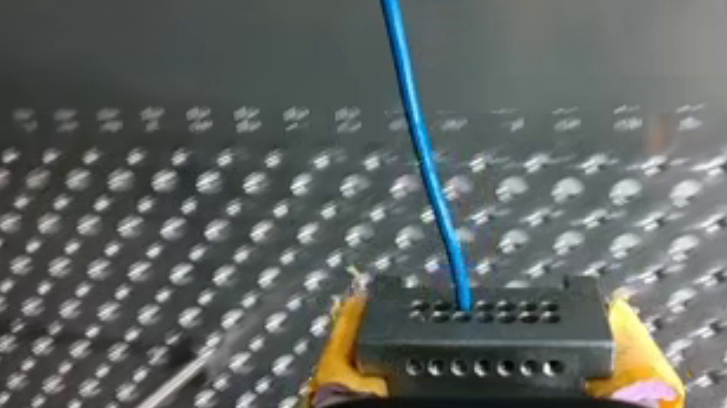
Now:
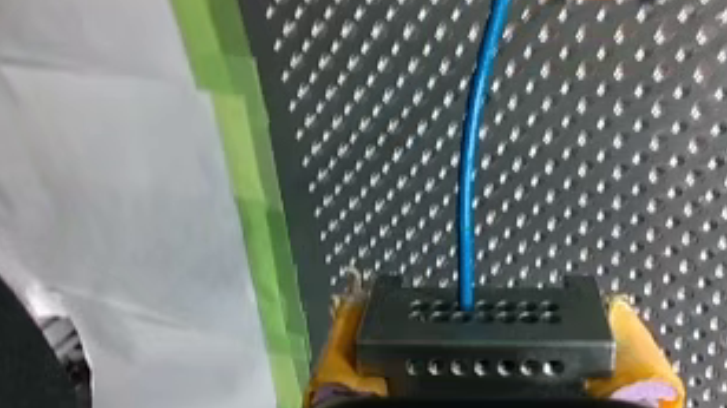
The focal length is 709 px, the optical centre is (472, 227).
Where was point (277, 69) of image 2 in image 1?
out of view
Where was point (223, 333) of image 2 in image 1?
out of view
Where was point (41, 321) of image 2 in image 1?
out of view
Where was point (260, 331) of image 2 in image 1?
out of view
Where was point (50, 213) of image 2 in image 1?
out of view
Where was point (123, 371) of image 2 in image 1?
out of view
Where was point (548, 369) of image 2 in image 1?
moved
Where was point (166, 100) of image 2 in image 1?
out of view
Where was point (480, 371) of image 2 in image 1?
moved
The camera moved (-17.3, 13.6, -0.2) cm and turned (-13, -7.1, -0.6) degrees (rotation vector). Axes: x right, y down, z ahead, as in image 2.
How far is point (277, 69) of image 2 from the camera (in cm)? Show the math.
In image 1: out of view, so can't triangulate
Estimated depth ≈ 44.8 cm
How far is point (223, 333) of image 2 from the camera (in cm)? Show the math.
In image 1: out of view, so can't triangulate
Estimated depth ≈ 61.7 cm
